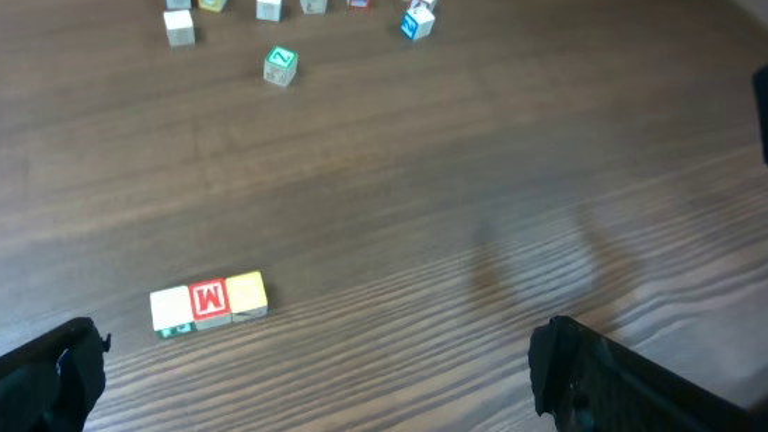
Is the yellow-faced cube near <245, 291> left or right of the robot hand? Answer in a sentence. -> Pretty sure it's left.
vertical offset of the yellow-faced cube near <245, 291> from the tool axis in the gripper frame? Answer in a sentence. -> Move the gripper 0.174 m down.
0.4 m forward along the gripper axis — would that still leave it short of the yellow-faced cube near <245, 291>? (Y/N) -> N
